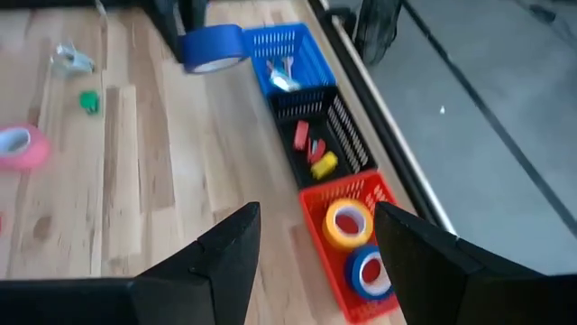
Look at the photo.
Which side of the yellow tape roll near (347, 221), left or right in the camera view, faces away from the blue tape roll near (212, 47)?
right
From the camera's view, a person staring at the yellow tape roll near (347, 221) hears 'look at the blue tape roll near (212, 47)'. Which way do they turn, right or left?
left
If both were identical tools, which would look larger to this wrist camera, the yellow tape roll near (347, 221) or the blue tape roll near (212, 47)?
the blue tape roll
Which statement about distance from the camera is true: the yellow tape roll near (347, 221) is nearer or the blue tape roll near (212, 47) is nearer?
the blue tape roll is nearer
